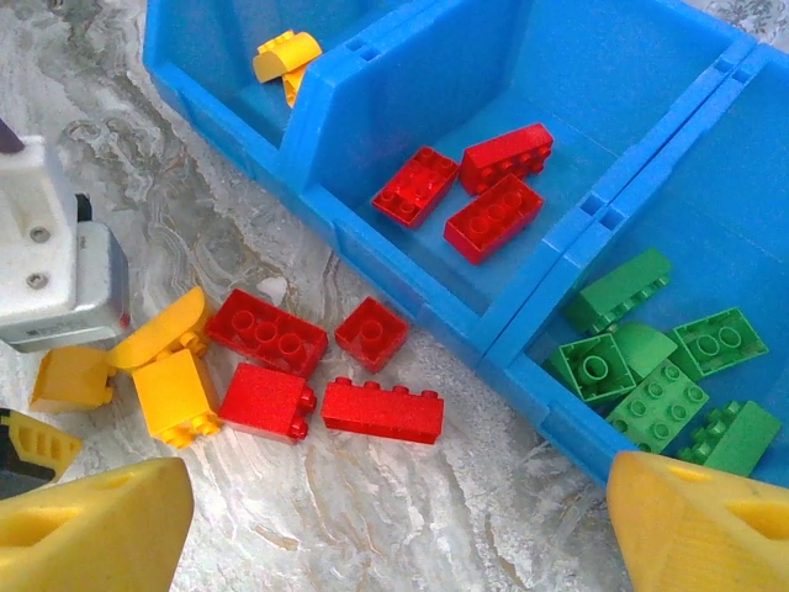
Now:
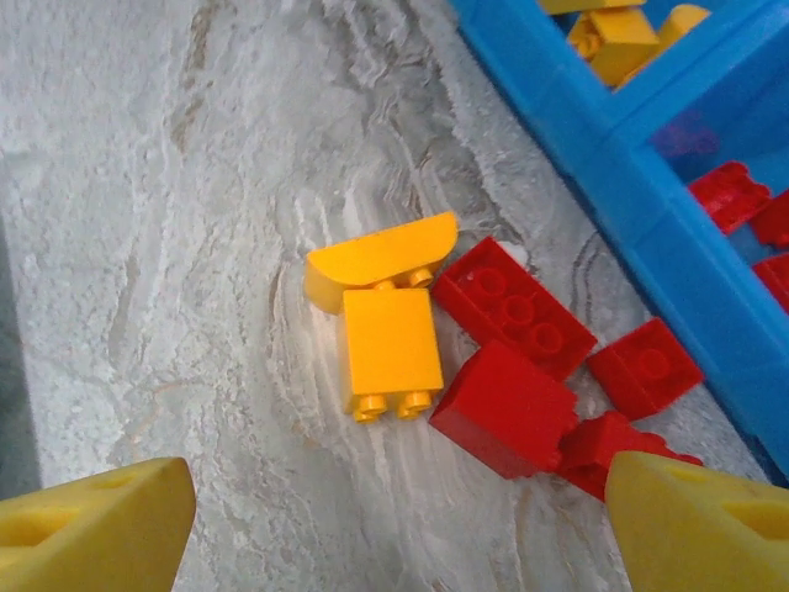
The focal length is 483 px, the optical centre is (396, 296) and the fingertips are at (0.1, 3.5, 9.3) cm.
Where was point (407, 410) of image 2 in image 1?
[203, 429]
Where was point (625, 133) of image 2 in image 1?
[292, 182]
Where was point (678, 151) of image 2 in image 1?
[359, 166]
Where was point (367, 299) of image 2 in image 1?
[150, 370]
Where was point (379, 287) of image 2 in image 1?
[160, 357]
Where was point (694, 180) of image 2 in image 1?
[393, 177]
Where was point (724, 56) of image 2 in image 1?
[319, 106]
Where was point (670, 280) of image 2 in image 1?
[365, 269]
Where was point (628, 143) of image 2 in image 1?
[296, 188]
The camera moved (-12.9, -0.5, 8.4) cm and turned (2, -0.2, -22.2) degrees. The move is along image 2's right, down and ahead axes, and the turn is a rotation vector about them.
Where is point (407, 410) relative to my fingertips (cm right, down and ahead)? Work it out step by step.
Match in image 1: (203, 429)
Lens distortion: small
Corrected for the turn = (203, 429) rotated by (-2, 0.2, 22.2) degrees = (164, 363)
Disparity in x = 164 − 407 = -243 px
Pixels from centre = 164 − 396 = -232 px
Depth = (focal length × move right − pixels from centre × move ahead) / disparity = (483 × (-12.9) − (-232) × 8.4) / (-243) = (-6230.7 − (-1948.8)) / (-243) = -4281.9 / (-243) = 17.6 cm
Right of the camera = (x − centre x) × depth / focal length = (407 − 396) × 17.6 / 483 = 0.4 cm
Down from the camera = (y − centre y) × depth / focal length = (410 − 296) × 17.6 / 483 = 4.2 cm
Offset = (right, down, depth) − fingertips = (0.4, 4.2, 17.6) − (0.1, 3.5, 9.3) = (0.3, 0.7, 8.3) cm
Between the fingers? no
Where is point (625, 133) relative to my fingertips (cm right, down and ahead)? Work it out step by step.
Match in image 1: (292, 182)
Lens distortion: small
Corrected for the turn = (292, 182) rotated by (-2, 0.2, 22.2) degrees = (342, 169)
Disparity in x = 342 − 625 = -283 px
Pixels from centre = 342 − 396 = -54 px
Depth = (focal length × move right − pixels from centre × move ahead) / disparity = (483 × (-12.9) − (-54) × 8.4) / (-283) = (-6230.7 − (-453.6)) / (-283) = -5777.1 / (-283) = 20.4 cm
Right of the camera = (x − centre x) × depth / focal length = (625 − 396) × 20.4 / 483 = 9.7 cm
Down from the camera = (y − centre y) × depth / focal length = (133 − 296) × 20.4 / 483 = -6.9 cm
Offset = (right, down, depth) − fingertips = (9.7, -6.9, 20.4) − (0.1, 3.5, 9.3) = (9.6, -10.4, 11.1) cm
Between the fingers? no
